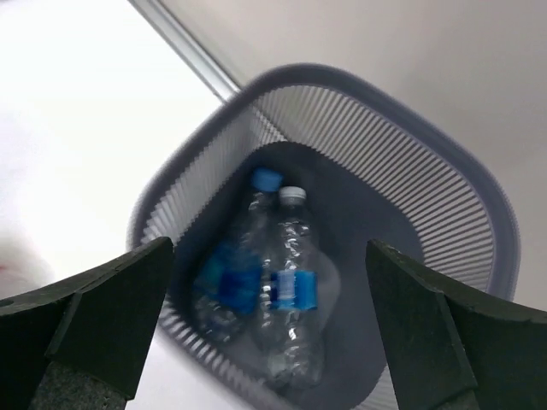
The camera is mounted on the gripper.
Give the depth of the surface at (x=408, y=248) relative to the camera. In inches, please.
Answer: Approximately 14.2 inches.
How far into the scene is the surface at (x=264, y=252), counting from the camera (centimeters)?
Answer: Depth: 37.6 centimeters.
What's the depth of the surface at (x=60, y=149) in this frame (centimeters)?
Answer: Close to 50.4 centimeters.
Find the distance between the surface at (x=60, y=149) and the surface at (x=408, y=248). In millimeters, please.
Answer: The distance is about 511 millimeters.
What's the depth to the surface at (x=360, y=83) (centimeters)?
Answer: Close to 28.2 centimeters.
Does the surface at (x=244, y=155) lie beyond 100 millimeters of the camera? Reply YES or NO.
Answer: YES
